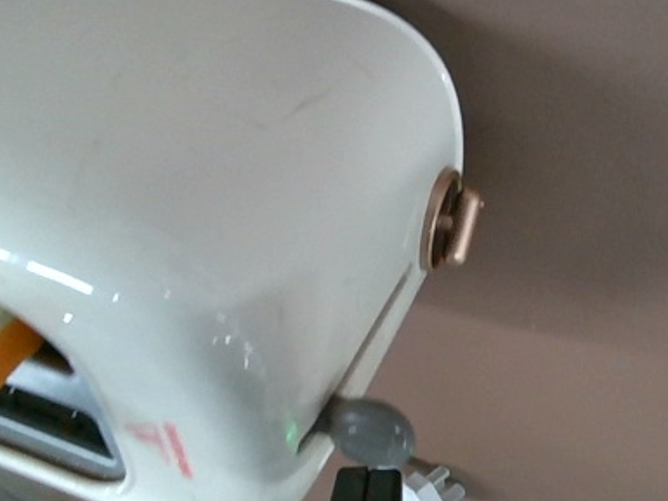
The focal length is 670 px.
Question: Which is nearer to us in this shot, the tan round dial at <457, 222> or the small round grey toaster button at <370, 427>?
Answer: the small round grey toaster button

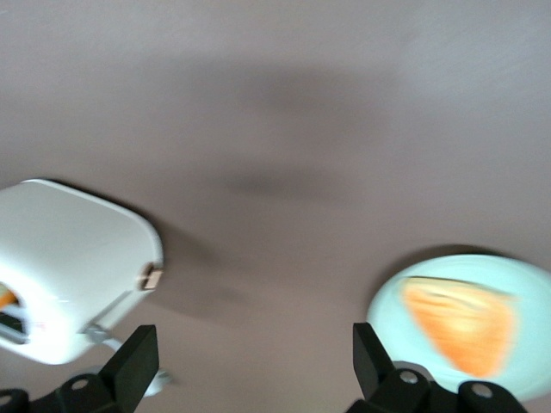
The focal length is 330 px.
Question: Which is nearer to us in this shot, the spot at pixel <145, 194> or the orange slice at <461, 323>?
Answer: the orange slice at <461, 323>

